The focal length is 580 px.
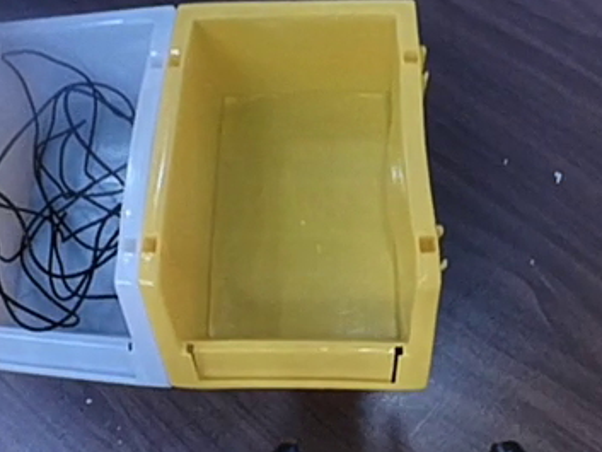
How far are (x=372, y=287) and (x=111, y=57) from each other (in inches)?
7.51

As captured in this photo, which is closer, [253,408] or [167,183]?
[167,183]

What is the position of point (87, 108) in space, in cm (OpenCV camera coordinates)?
(-13.7, -7.1, 34.7)

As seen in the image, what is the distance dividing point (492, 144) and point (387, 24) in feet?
0.330

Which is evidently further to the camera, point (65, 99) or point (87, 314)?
point (65, 99)

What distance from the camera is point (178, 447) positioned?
28.6cm

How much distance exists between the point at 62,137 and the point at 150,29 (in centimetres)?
10.7

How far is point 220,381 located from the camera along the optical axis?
0.261 metres

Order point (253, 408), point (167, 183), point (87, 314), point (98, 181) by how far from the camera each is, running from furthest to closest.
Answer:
point (98, 181)
point (87, 314)
point (253, 408)
point (167, 183)

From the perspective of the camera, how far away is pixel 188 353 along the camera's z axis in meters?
0.253

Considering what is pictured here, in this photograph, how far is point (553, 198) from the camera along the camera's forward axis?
305 millimetres

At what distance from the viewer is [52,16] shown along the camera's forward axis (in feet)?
1.253

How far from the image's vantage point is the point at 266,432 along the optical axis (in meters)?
0.284

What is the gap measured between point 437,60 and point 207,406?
24.2 centimetres

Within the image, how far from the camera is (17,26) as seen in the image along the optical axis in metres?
0.285

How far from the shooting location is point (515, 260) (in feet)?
0.973

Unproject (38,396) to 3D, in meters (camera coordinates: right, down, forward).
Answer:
(-0.151, 0.098, 0.300)

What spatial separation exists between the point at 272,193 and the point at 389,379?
12.4 cm

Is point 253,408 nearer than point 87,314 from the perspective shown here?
Yes

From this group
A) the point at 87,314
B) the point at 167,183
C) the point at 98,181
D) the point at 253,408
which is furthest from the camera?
the point at 98,181

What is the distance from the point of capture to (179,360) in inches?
10.04

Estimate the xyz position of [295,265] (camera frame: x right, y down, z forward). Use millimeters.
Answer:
(-3, 21, 308)

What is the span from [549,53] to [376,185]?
0.146 m
